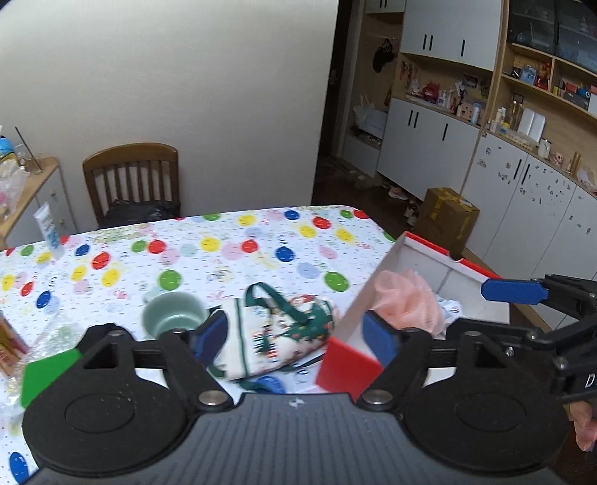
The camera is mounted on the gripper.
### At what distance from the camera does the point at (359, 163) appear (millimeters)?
2922

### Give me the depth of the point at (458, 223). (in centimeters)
168.0

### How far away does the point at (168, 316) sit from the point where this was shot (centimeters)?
34.8

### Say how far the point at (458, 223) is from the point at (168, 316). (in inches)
73.6

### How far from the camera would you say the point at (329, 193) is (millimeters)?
2550

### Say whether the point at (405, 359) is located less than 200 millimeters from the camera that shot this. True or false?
True.

